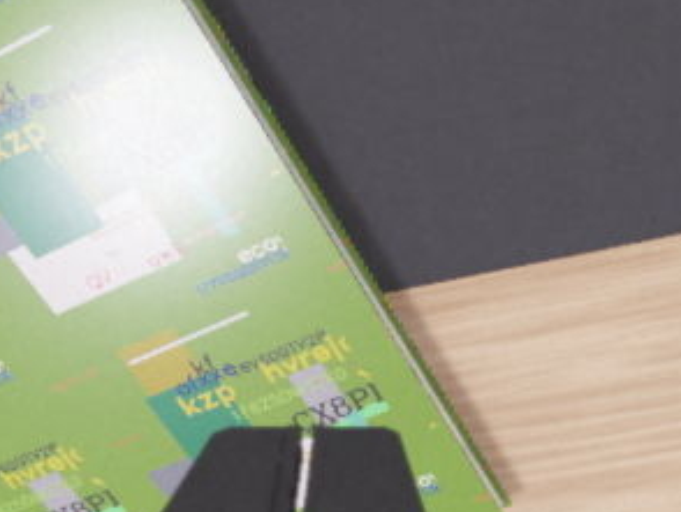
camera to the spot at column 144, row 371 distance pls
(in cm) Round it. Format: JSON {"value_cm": 22}
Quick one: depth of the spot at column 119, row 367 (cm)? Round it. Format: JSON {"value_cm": 22}
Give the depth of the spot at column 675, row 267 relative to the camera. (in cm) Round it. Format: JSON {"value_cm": 21}
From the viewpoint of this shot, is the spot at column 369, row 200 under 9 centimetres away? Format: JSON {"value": false}
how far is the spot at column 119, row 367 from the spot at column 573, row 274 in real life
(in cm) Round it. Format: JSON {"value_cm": 9}
